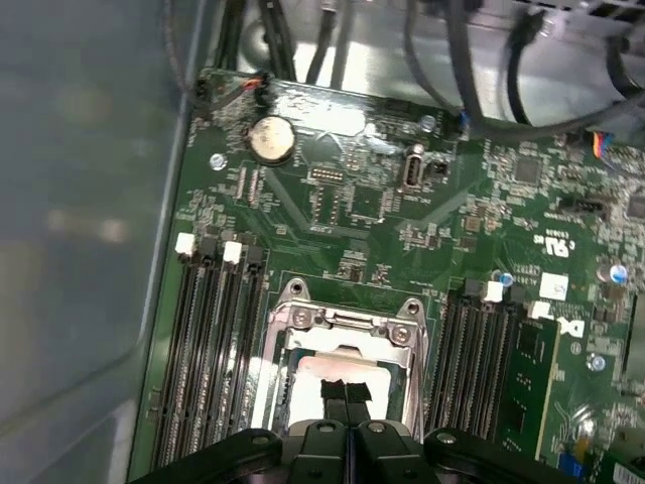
[request] Report the point-to-point distance between the spot at <107, 349> and the spot at <419, 214>. In cm, please.
[reply] About 14.6 cm.
[request] Distance from camera to the spot at <291, 402>: does it exceed 10 cm?
[reply] Yes
[request] Estimate the camera's range to the spot at <372, 177>. In cm, please.
[reply] 19.2 cm from the camera.
[request] Depth reading at the spot at <383, 377> in cm?
[reply] The depth is 18.3 cm.
[request] Which one's nearer, the spot at <107, 349> or the spot at <419, 214>?
[reply] The spot at <107, 349> is closer.
[request] Can you tell how far the spot at <266, 279> is from the camera in cm?
[reply] About 19.0 cm.
[request] depth from camera for the spot at <529, 391>
In cm, please.
[reply] It's roughly 16.9 cm from the lens.
